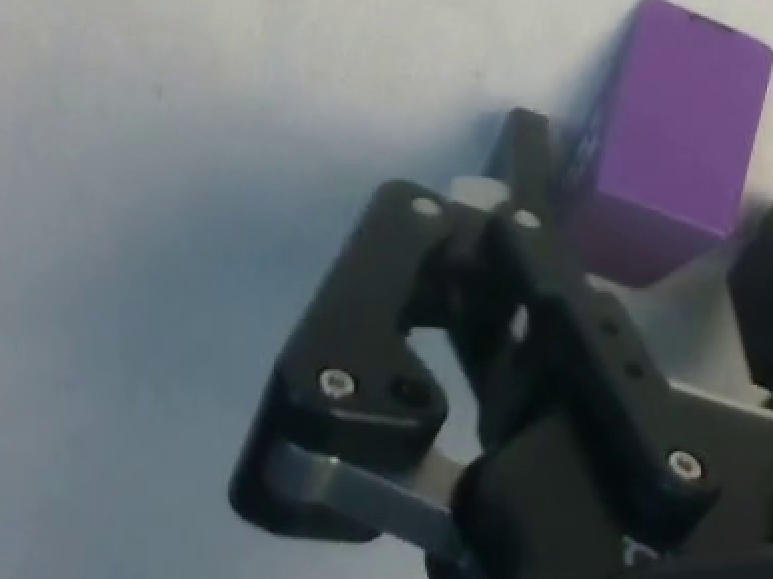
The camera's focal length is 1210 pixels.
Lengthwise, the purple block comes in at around 6 cm.
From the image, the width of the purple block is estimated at 3 cm.
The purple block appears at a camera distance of 23 cm.
